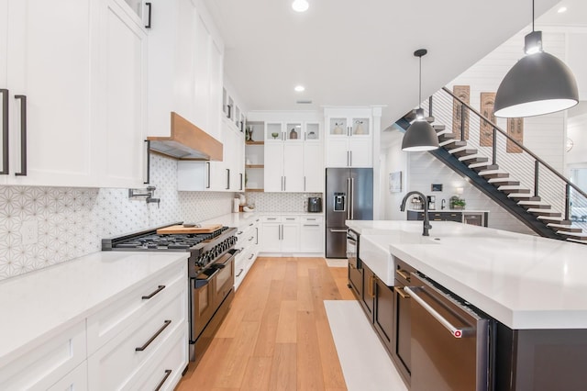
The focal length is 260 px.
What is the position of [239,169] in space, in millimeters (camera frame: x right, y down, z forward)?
(-984, -479, 4684)

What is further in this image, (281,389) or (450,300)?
(281,389)

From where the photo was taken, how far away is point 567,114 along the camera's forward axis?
21.7 feet

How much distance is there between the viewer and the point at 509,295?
869 millimetres

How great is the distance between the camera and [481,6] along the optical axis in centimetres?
224

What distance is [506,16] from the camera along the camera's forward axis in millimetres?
2352

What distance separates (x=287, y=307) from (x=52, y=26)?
287 cm

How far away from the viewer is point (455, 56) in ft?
9.98

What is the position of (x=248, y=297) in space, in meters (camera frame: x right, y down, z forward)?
(-0.57, 1.28, 3.19)

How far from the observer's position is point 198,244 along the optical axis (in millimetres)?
1939

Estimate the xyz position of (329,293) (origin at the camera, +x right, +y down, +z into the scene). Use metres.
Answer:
(0.47, 1.28, 3.35)

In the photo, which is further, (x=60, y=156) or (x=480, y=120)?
(x=480, y=120)

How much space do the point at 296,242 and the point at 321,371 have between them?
3.29 meters

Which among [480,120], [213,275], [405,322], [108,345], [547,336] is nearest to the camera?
[547,336]

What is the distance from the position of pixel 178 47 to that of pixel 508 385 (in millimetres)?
2469

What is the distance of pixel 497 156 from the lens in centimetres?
652

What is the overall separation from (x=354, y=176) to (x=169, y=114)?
12.1 ft

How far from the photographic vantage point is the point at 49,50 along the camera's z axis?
3.44 feet

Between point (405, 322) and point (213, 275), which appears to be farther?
point (213, 275)

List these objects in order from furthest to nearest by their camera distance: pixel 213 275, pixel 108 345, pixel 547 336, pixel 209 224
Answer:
pixel 209 224
pixel 213 275
pixel 108 345
pixel 547 336

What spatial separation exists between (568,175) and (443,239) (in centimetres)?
768

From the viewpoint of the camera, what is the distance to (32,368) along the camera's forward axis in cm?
73

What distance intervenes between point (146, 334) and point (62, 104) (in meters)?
1.16
